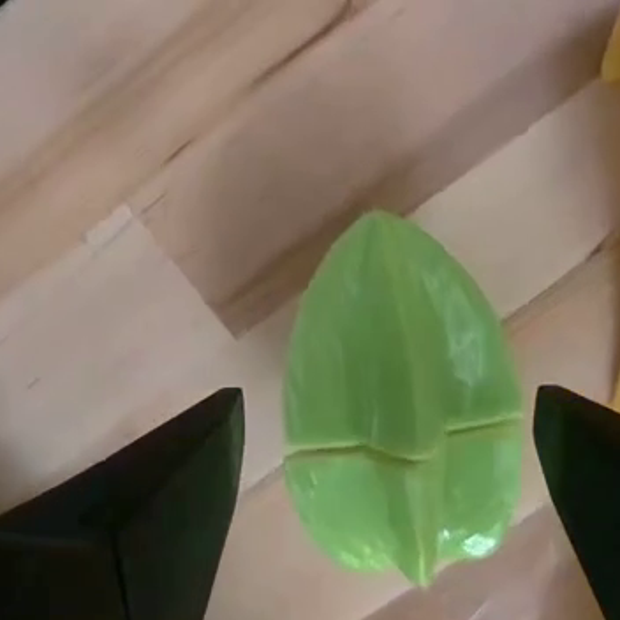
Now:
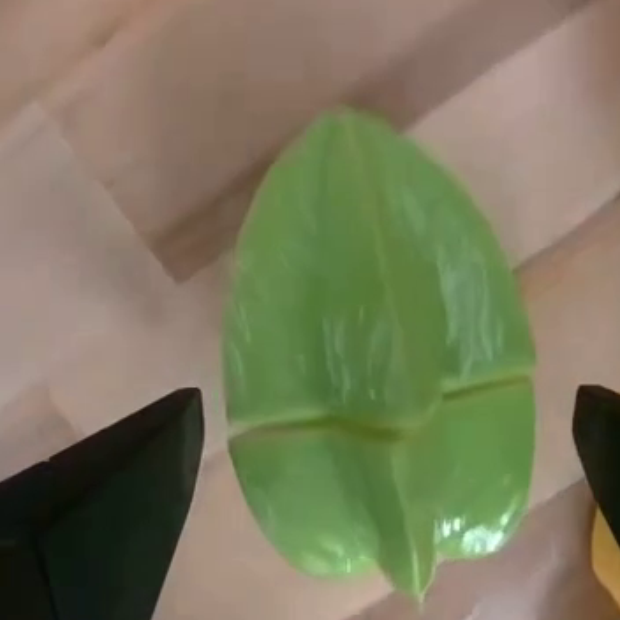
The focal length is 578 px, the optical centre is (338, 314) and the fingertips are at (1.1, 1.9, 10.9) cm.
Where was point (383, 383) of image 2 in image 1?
[403, 422]
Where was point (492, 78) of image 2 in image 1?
[484, 167]
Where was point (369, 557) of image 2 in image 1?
[388, 556]
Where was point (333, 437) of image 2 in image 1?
[364, 461]
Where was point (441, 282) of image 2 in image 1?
[449, 346]
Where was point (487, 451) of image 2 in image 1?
[481, 476]
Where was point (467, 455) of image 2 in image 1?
[465, 472]
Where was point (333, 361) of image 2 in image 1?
[366, 404]
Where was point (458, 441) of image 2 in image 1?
[459, 467]
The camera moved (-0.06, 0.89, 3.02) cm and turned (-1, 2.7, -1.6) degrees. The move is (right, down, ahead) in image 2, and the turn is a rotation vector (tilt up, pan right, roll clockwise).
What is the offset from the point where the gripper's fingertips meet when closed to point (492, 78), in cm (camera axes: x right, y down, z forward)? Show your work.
Match in image 1: (484, 167)
Lens distortion: small
Corrected for the turn = (484, 167) rotated by (1, -2.7, 1.6) degrees = (460, 162)
Parallax in y = 162 − 78 = 84 px
Pixels from centre = 162 − 314 = -152 px
Depth = (focal length × move down − pixels from centre × move ahead) ÷ parallax = (578 × 0.89 − (-152) × 3.02) ÷ 84 = (514.42 − (-459.04)) ÷ 84 = 973.46 ÷ 84 = 11.6 cm
Right of the camera = (x − centre x) × depth ÷ focal length = (492 − 338) × 11.6 ÷ 578 = 3.1 cm
Down from the camera = (y − centre y) × depth ÷ focal length = (78 − 314) × 11.6 ÷ 578 = -4.7 cm
From the fingertips = (right, down, depth) − fingertips = (3.1, -4.7, 11.6) − (1.1, 1.9, 10.9) = (2.0, -6.6, 0.7) cm
Between the fingers? no
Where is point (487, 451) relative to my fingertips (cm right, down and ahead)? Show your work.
Match in image 1: (481, 476)
Lens distortion: small
Corrected for the turn = (481, 476) rotated by (1, -2.7, 1.6) degrees = (447, 467)
Parallax in x = 447 − 487 = -40 px
Pixels from centre = 447 − 338 = 109 px
Depth = (focal length × move right − pixels from centre × move ahead) ÷ parallax = (578 × (-0.06) − 109 × 3.02) ÷ (-40) = (-34.68 − 329.18) ÷ (-40) = -363.86 ÷ (-40) = 9.1 cm
Right of the camera = (x − centre x) × depth ÷ focal length = (487 − 338) × 9.1 ÷ 578 = 2.3 cm
Down from the camera = (y − centre y) × depth ÷ focal length = (451 − 314) × 9.1 ÷ 578 = 2.2 cm
From the fingertips = (right, down, depth) − fingertips = (2.3, 2.2, 9.1) − (1.1, 1.9, 10.9) = (1.2, 0.3, -1.8) cm
Between the fingers? yes
